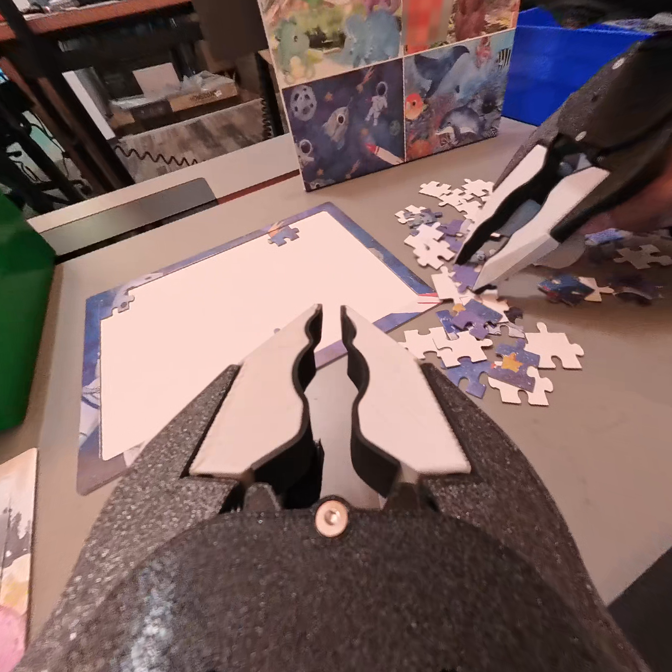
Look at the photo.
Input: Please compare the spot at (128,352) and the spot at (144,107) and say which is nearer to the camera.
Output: spot at (128,352)
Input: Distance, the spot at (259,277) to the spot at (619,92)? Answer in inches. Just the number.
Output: 11.5
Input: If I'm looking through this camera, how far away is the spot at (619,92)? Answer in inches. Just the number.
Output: 6.6
